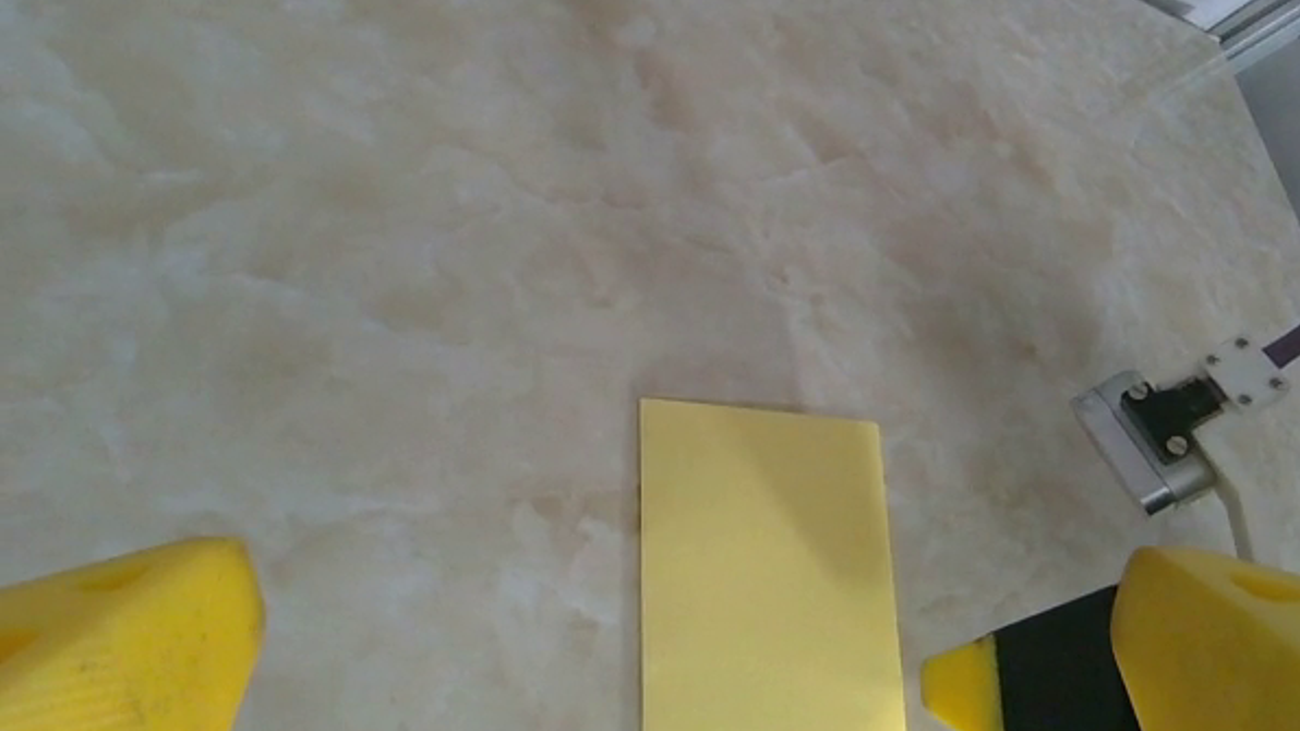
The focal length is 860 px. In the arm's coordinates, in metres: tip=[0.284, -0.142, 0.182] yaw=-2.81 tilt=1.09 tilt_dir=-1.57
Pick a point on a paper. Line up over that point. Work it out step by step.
Paper: at (768, 609)
Where the gripper would land: (335, 696)
Offset right in the picture ≈ 0.134 m
Offset up in the picture ≈ 0.034 m
Picture right, in the arm's axes = (cos(yaw), sin(yaw)) = (cos(-2.81), sin(-2.81)) = (-0.946, -0.326)
Picture up, in the arm's axes = (-sin(yaw), cos(yaw)) = (0.326, -0.946)
Move = offset right × picture right + offset up × picture up = 0.134 × (-0.946, -0.326) + 0.034 × (0.326, -0.946) = (-0.116, -0.076) m
Target = tip + move = (0.284, -0.142) + (-0.116, -0.076) = (0.168, -0.218) m
Length of the move = √((-0.116)² + (-0.076)²) = 0.139 m
Lined up to begin with (within 0.02 m)? 0.139 ≥ 0.02, so no
